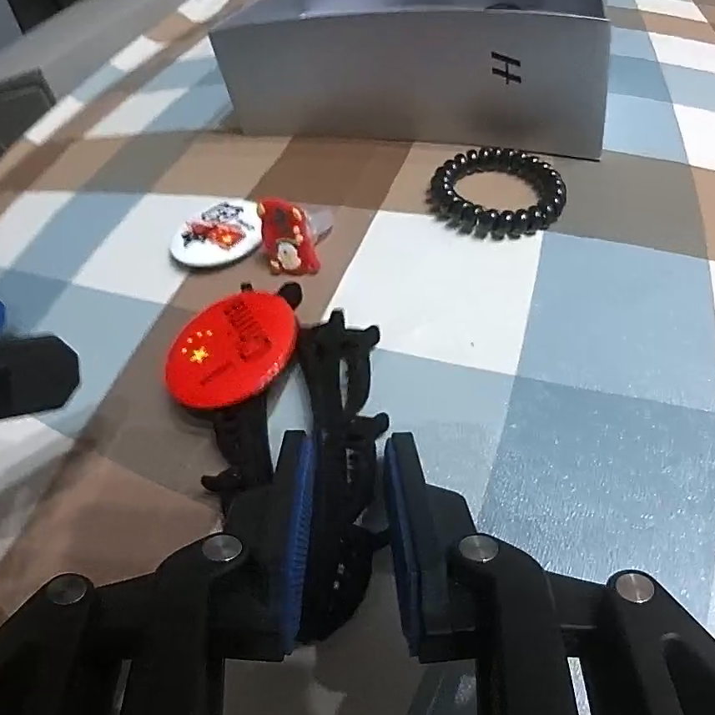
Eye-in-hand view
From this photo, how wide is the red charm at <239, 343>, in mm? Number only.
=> 42
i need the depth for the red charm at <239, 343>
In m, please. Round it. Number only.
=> 0.14
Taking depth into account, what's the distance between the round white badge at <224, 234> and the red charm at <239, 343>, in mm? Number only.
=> 70
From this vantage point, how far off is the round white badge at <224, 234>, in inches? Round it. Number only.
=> 8
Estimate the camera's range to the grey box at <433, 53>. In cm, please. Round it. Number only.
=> 19
